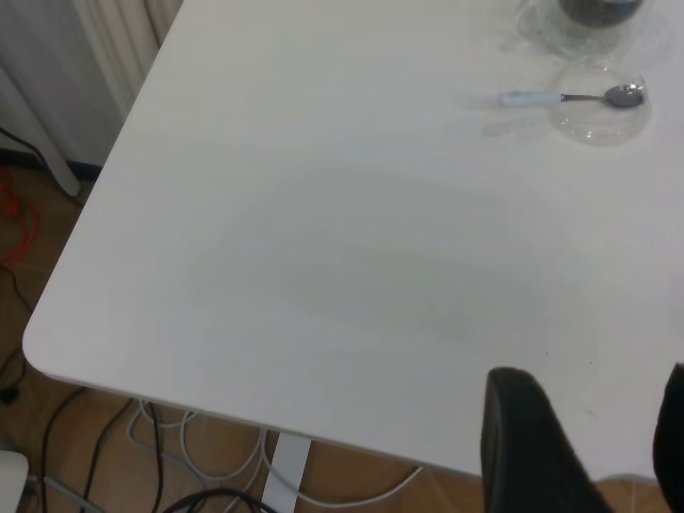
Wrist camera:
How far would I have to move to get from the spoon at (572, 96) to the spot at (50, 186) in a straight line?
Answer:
In the real scene, the spoon at (572, 96) and the spot at (50, 186) are separated by 138.8 cm, point to point.
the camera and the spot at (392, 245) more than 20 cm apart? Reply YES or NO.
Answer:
YES
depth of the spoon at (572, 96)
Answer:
Looking through the camera, the spoon at (572, 96) is about 58.0 cm away.
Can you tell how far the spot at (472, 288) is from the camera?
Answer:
The z-distance from the camera to the spot at (472, 288) is 50.8 cm.
